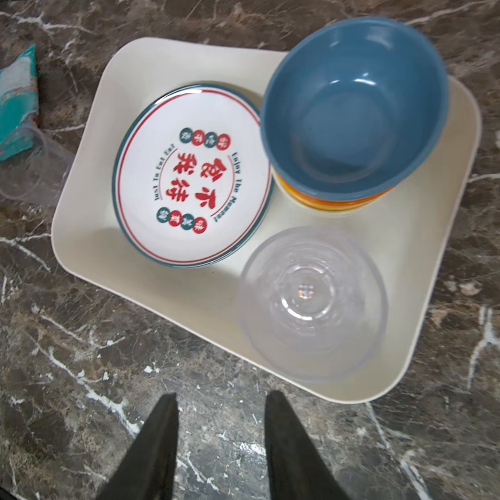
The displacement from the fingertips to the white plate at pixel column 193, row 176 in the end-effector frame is one inch left, zero inches up and eleven inches forward.
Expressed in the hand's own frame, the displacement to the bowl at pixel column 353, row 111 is four inches right, three inches up and seven inches forward.
